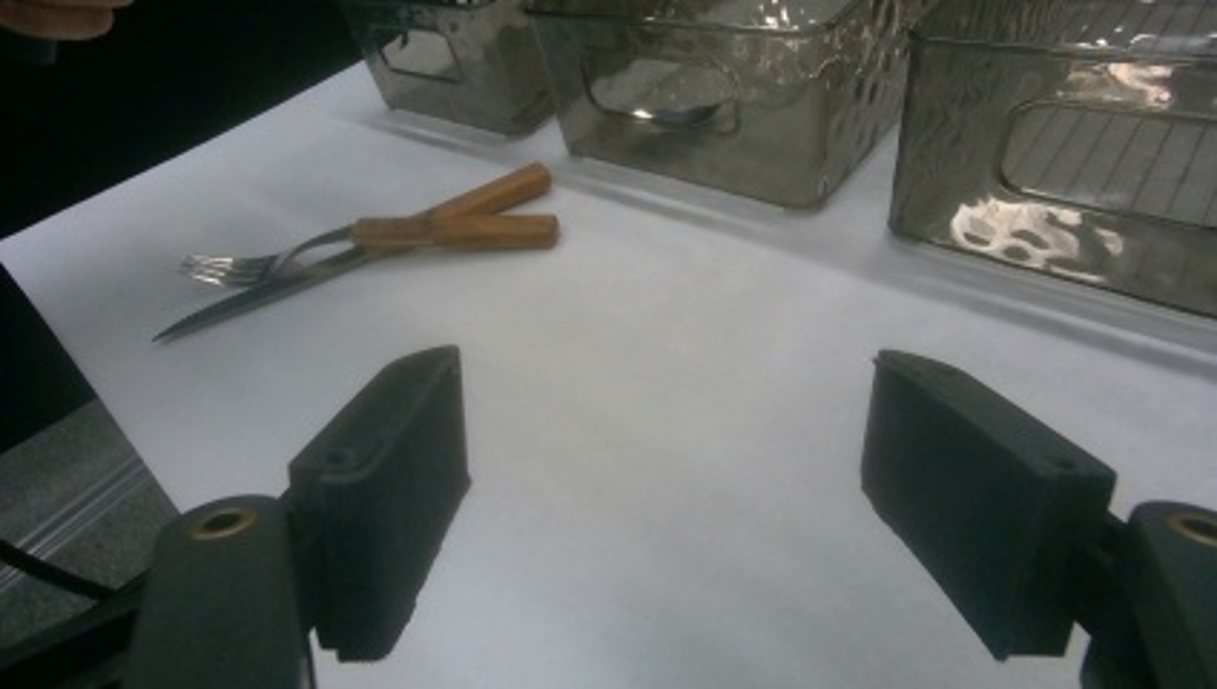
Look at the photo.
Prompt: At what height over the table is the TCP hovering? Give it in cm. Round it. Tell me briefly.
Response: The tool tip's height over the table is 8 cm.

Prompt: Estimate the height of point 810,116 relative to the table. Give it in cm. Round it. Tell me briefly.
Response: Point 810,116 is 4 cm above the table.

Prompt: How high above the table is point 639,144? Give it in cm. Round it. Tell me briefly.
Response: Point 639,144 is 2 cm above the table.

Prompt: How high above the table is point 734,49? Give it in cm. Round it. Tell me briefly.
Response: Point 734,49 is 7 cm above the table.

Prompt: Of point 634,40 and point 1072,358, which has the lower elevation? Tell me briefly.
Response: Of point 634,40 and point 1072,358, point 1072,358 is lower.

